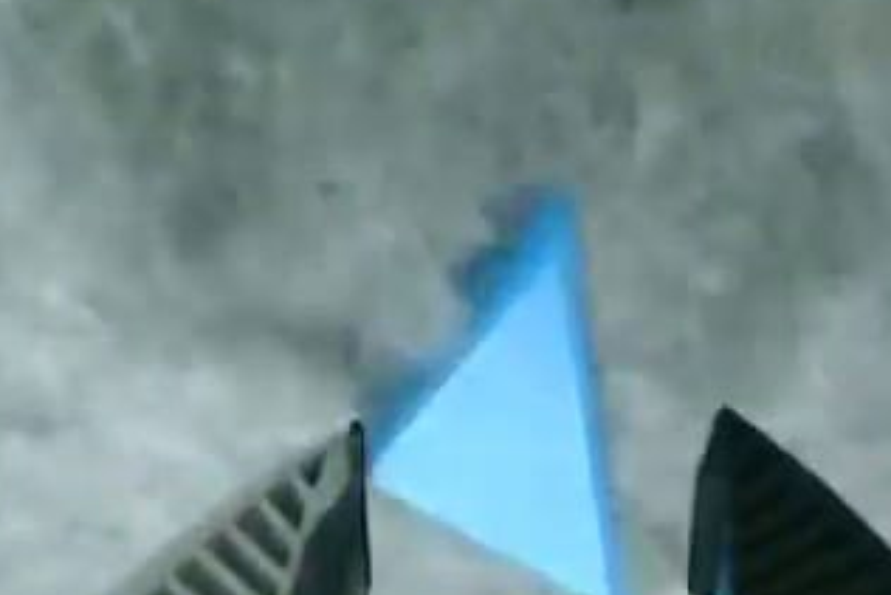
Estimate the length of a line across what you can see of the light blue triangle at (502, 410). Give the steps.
Real size ≈ 2.4 cm
Edge pixels: (368, 429), (602, 397)
Size in pixels = sqrt((602 - 368)^2 + (429 - 397)^2) = 236 px
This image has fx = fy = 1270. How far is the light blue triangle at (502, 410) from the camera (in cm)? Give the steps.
Distance = focal length * real size / size in pixels = 1270 * 2.4 / 236 = 12.9 cm
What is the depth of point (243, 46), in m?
0.11
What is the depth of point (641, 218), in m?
0.12
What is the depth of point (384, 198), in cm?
11.8
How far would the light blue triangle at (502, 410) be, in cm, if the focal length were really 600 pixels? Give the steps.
Distance = focal length * real size / size in pixels = 600 * 2.4 / 236 = 6.1 cm
